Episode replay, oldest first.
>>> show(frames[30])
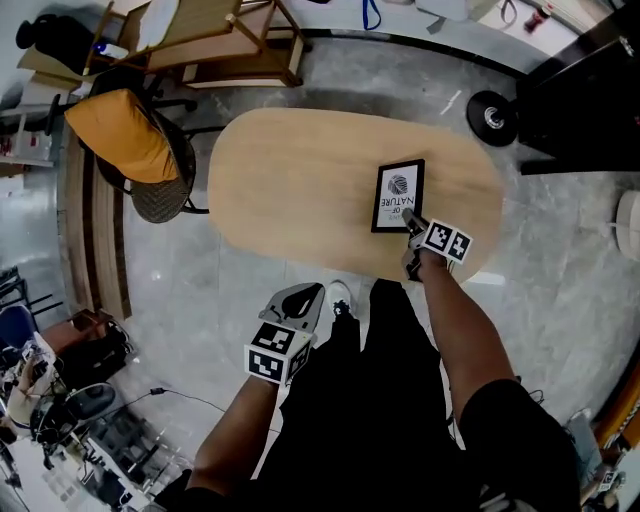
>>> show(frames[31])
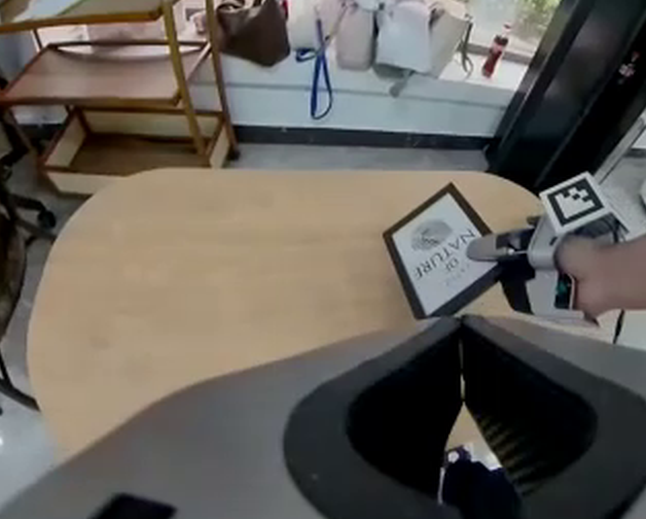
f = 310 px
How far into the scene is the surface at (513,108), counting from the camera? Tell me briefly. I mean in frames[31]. The depth of the surface at (513,108) is 979 millimetres.
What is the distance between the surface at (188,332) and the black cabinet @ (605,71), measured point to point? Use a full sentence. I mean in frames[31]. The estimated distance from the black cabinet @ (605,71) to the surface at (188,332) is 1149 millimetres.
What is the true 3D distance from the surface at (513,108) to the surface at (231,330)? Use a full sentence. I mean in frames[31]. A string stretched from the surface at (513,108) to the surface at (231,330) would measure 1217 millimetres.
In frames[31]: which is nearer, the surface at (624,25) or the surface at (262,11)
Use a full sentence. Of the surface at (624,25) and the surface at (262,11), the camera is closer to the surface at (624,25).
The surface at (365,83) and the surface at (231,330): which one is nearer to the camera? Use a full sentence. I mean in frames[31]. Between the surface at (365,83) and the surface at (231,330), the one closer to the camera is the surface at (231,330).
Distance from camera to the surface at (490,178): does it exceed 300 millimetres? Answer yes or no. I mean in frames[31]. yes
